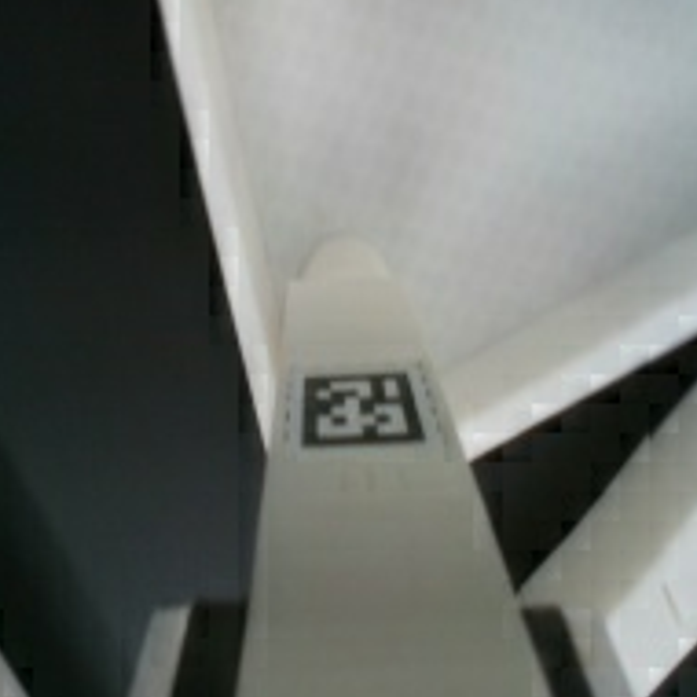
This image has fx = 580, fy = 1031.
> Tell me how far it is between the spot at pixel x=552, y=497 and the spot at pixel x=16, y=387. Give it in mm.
179 millimetres
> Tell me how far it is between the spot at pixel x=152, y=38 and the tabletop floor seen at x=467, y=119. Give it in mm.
95 millimetres
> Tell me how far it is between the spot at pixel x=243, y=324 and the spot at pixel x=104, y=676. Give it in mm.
103 millimetres
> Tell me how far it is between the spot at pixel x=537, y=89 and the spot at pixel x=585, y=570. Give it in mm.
85 millimetres
